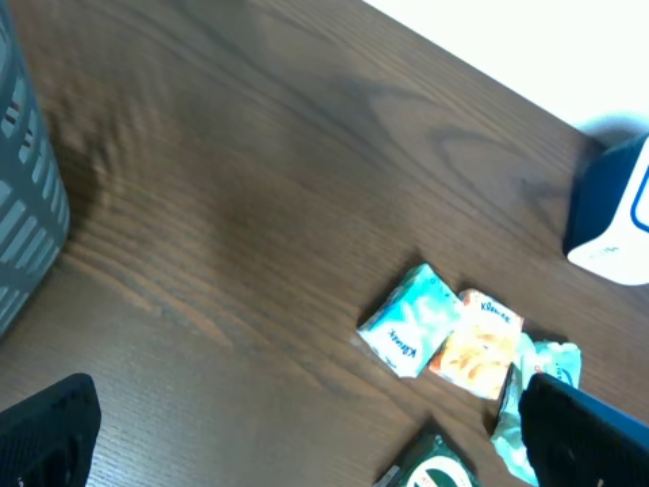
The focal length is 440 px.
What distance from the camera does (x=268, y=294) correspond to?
0.339m

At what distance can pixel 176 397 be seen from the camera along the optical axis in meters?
0.303

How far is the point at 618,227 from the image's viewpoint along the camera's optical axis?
383mm

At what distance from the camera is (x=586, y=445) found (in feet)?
0.234

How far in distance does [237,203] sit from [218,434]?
0.172 m

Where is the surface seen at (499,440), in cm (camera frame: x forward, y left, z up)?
(35.2, -13.9, -15.6)

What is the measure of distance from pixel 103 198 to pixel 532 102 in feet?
1.403

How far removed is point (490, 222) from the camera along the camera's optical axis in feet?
1.370

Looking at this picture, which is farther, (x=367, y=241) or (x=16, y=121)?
(x=367, y=241)

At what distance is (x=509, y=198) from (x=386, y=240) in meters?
0.141

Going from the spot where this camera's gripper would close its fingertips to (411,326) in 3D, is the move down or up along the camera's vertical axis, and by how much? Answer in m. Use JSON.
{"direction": "down", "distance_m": 0.029}

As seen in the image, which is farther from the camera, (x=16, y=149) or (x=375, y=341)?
(x=375, y=341)

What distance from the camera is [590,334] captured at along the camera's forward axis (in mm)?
422

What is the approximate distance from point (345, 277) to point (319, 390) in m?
0.090

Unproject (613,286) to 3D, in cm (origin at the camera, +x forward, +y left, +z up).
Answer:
(44.5, -28.6, -4.2)

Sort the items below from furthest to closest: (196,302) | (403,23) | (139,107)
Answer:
(403,23), (139,107), (196,302)

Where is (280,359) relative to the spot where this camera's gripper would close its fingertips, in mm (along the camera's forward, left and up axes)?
(235, 28, -53)

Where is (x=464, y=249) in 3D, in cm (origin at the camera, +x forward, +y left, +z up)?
(40.2, -12.6, -0.6)

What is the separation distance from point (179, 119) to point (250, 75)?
76 mm

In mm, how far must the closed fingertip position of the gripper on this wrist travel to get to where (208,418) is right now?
241

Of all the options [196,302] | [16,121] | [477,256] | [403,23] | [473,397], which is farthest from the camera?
[403,23]

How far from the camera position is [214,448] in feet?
0.992

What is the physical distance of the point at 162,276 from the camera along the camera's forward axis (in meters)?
0.318

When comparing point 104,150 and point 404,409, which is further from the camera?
point 404,409

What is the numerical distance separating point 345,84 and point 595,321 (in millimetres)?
327

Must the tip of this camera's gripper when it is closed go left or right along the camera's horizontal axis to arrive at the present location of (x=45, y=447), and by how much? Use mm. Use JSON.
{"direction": "left", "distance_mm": 47}

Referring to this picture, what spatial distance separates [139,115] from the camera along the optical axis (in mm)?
342
